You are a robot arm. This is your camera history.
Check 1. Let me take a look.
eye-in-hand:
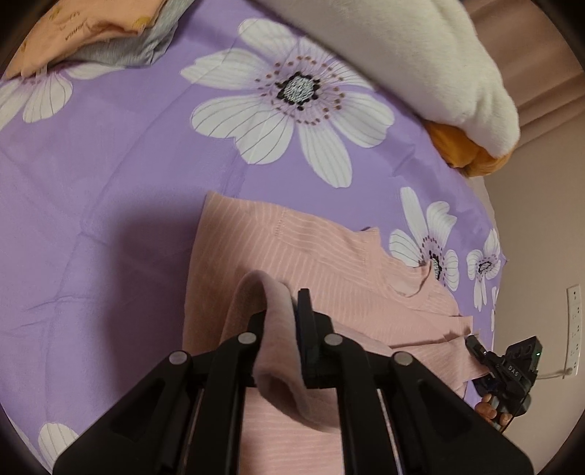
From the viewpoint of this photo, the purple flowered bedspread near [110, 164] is 10.9 centimeters away.
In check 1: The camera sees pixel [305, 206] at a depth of 18.4 centimeters.
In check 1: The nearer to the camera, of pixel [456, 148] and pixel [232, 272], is pixel [232, 272].
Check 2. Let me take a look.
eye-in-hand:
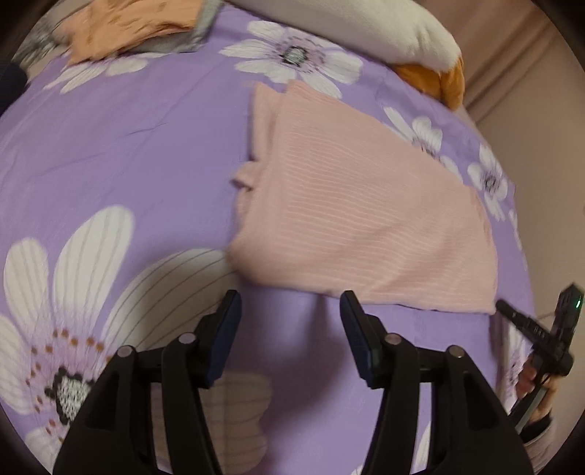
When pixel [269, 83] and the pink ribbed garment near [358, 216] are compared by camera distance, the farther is pixel [269, 83].
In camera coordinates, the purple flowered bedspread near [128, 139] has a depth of 13.9 centimeters.
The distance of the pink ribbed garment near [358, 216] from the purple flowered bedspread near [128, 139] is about 21.1 centimeters.
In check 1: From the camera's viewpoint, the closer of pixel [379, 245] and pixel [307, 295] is pixel [307, 295].
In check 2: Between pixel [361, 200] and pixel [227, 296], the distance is 13.7 centimeters.
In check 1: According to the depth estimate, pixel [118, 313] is 9.3 centimeters from the camera.
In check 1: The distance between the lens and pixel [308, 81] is 20.6 centimeters.
